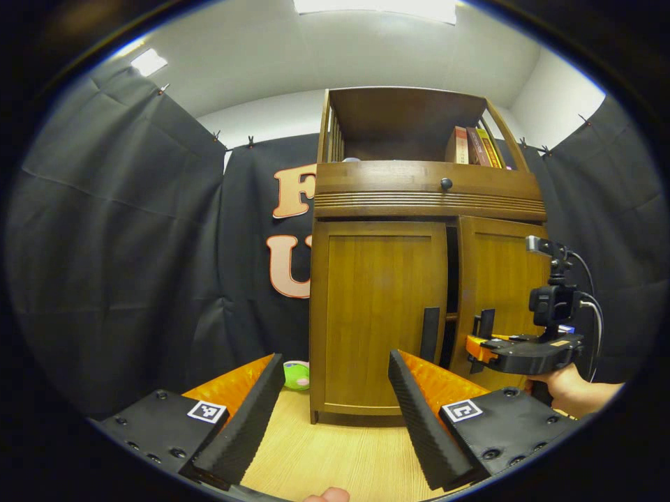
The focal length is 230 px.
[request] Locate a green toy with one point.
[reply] (296, 375)
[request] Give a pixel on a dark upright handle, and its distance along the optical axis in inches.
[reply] (430, 335), 15.4 inches
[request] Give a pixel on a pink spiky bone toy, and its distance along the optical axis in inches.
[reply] I can't spot any pink spiky bone toy.
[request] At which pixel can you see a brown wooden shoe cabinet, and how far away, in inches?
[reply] (427, 199), 17.7 inches
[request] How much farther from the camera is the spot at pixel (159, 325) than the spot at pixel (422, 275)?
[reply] Just about 7.6 inches.
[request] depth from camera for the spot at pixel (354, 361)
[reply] 17.2 inches or so.
